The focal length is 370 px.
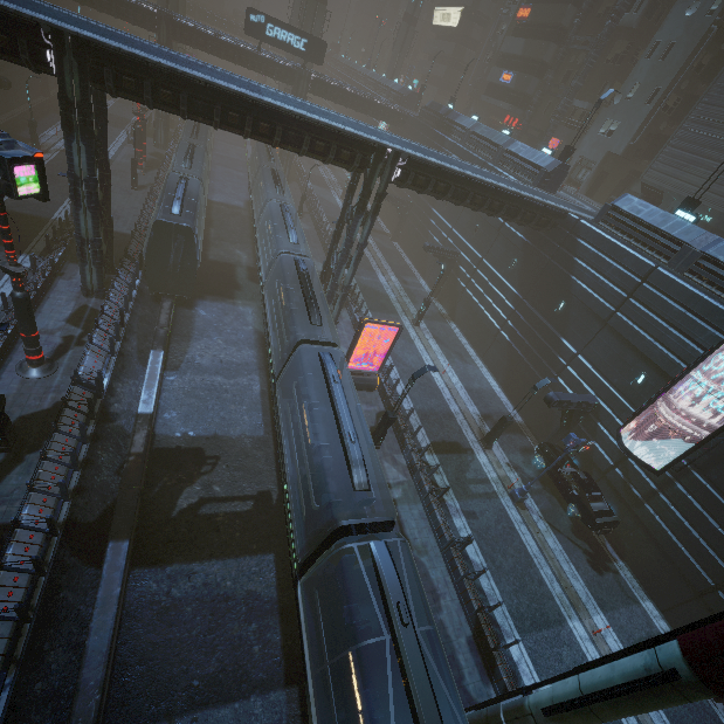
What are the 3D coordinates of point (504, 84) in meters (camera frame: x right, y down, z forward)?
(16.91, -32.88, 44.35)

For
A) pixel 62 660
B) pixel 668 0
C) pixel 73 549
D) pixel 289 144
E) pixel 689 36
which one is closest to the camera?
pixel 62 660

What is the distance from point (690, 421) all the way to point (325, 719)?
1922 centimetres

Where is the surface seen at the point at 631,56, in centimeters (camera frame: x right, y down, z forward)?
(2573, -2922, 3595)

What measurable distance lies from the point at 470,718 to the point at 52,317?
77.5 feet

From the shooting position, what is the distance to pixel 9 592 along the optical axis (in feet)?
33.8

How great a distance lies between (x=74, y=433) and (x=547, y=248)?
2811cm

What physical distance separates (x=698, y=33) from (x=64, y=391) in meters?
49.4

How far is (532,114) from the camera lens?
138ft

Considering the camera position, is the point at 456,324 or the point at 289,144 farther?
the point at 456,324

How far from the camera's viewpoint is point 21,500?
12.4 m

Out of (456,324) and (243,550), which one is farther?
(456,324)

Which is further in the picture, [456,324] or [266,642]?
[456,324]

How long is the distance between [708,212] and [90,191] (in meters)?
38.4

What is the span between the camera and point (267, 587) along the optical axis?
1406 centimetres

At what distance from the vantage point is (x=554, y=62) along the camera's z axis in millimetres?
40039

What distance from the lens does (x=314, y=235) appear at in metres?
37.9

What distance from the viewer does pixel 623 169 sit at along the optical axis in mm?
37219

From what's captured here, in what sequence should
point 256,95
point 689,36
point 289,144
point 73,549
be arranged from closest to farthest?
point 73,549
point 256,95
point 289,144
point 689,36

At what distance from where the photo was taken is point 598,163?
3611 cm

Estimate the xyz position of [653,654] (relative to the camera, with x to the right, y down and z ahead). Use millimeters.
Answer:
(5195, 5216, 6797)

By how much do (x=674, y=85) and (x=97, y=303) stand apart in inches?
1826

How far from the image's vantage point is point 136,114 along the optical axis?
105ft
